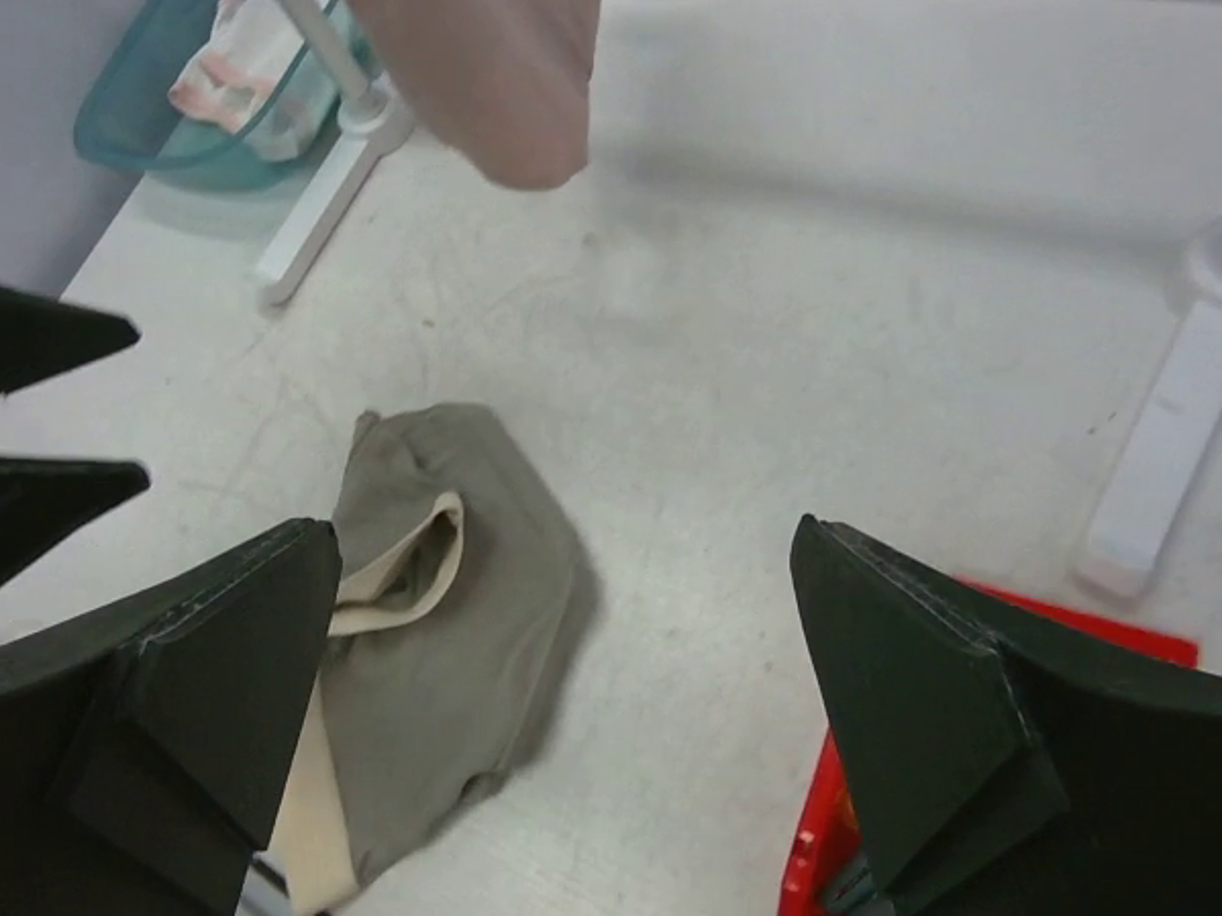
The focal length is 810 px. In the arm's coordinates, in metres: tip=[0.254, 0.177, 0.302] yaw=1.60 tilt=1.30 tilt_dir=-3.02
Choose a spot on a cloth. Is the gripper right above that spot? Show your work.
Cloth: at (462, 564)
Going straight down, the gripper lands at: (747, 686)
Offset right in the picture ≈ -0.160 m
Offset up in the picture ≈ 0.075 m
Picture right, in the arm's axes = (cos(yaw), sin(yaw)) = (cos(1.60), sin(1.60)) = (-0.029, 1.000)
Picture up, in the arm's axes = (-sin(yaw), cos(yaw)) = (-1.000, -0.029)
Move = offset right * picture right + offset up * picture up = -0.160 * (-0.029, 1.000) + 0.075 * (-1.000, -0.029) = (-0.070, -0.162) m
New position = tip + move = (0.254, 0.177) + (-0.070, -0.162) = (0.184, 0.015) m
Length of the move = sqrt((-0.070)^2 + (-0.162)^2) = 0.176 m
Lined up (within 0.02 m)? 0.176 >= 0.02, so no
